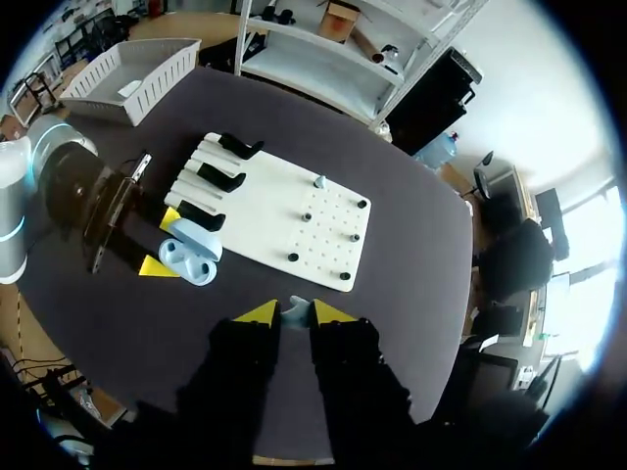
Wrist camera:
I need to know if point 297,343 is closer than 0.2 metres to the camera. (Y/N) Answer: N.
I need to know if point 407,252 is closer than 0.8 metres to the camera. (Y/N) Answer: Y.
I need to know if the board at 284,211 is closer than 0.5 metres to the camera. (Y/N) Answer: Y.
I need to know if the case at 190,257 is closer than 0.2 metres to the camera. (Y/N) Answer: Y.
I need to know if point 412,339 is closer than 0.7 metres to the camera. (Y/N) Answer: Y.
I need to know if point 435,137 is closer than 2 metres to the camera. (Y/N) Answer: Y.
